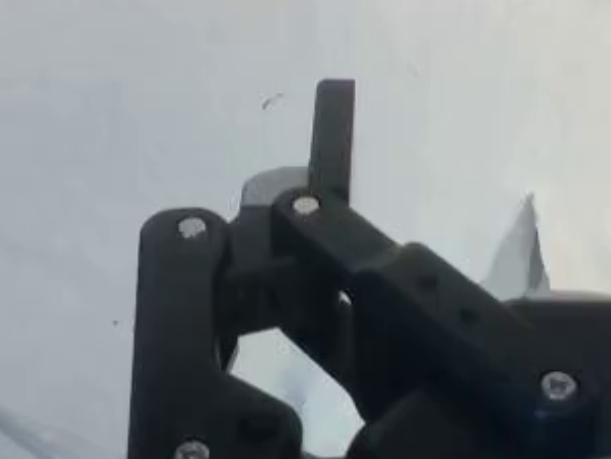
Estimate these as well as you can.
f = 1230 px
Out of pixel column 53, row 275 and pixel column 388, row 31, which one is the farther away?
pixel column 53, row 275
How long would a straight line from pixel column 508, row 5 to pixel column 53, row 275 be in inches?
13.2 in
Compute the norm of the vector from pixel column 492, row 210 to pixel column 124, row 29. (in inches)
8.9 in
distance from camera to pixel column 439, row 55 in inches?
25.0 in
